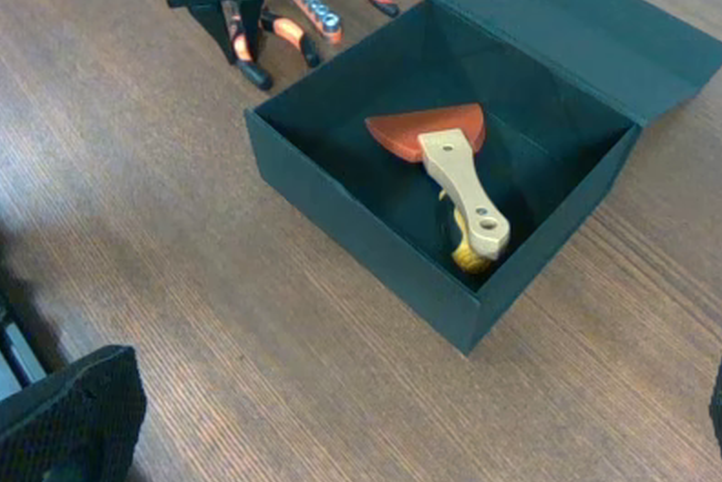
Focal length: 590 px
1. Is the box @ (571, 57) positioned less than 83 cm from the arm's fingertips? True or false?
True.
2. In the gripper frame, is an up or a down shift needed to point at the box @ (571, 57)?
Down.
